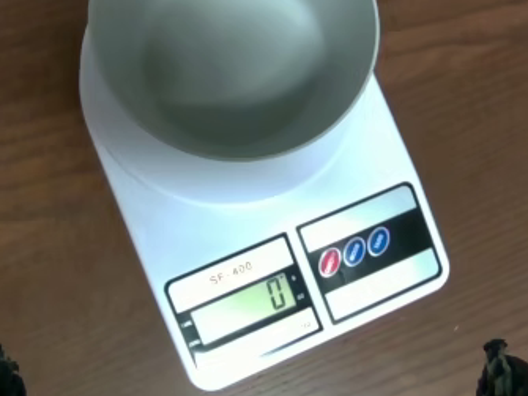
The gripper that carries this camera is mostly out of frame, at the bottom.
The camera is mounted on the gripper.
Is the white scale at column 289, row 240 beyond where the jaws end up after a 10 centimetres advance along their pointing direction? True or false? true
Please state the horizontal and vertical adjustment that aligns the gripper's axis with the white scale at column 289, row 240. 19 millimetres right, 62 millimetres down
